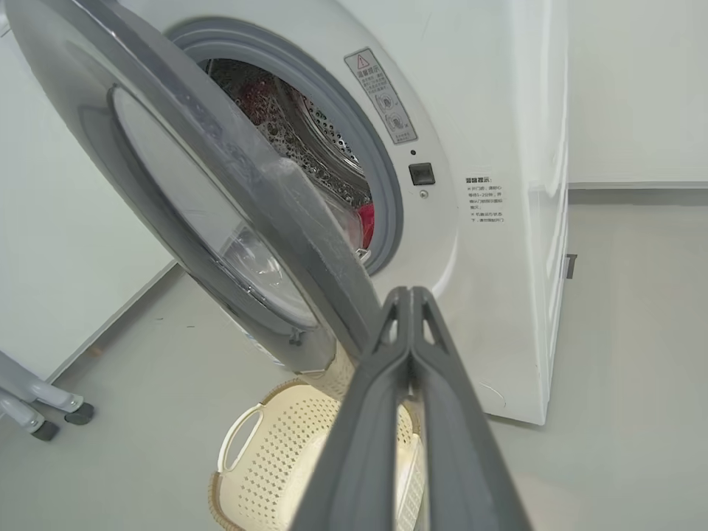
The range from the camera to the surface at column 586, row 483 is 44.7 cm.
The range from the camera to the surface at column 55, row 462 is 82.2 cm.
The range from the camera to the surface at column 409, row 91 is 23.8 cm.
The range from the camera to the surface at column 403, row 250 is 37.0 cm.
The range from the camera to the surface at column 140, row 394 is 88.9 cm.
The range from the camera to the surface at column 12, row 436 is 93.8 cm.
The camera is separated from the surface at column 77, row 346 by 103.8 cm.
